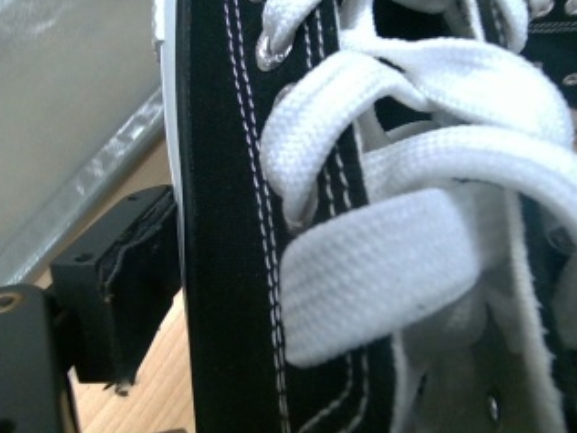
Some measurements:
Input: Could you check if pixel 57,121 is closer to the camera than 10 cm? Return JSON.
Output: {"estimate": false}
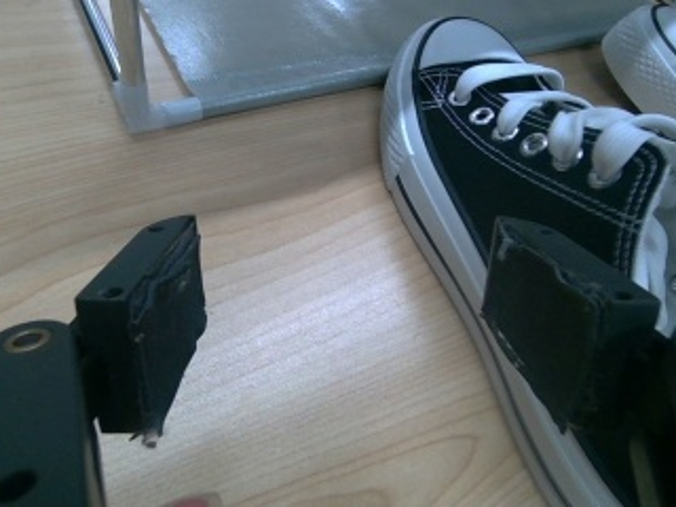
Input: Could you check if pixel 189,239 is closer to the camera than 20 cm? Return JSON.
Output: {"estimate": true}
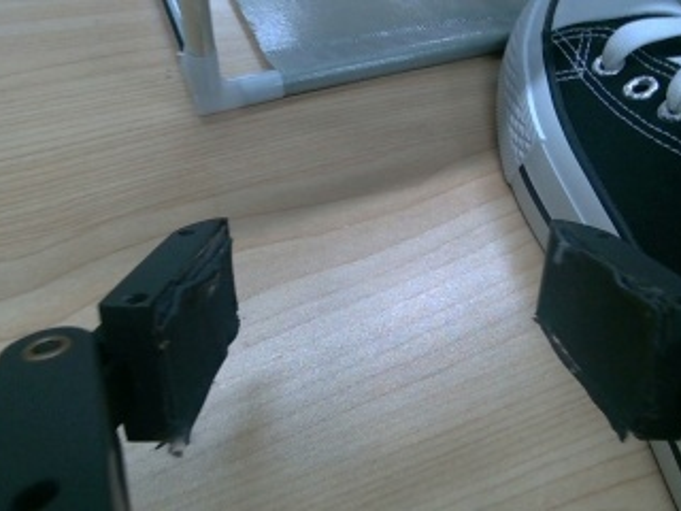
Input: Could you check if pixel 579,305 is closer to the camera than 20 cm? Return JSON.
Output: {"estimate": true}
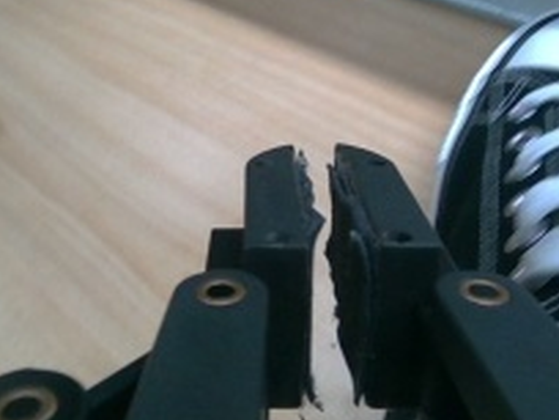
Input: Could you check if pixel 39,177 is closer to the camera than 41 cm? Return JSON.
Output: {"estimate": true}
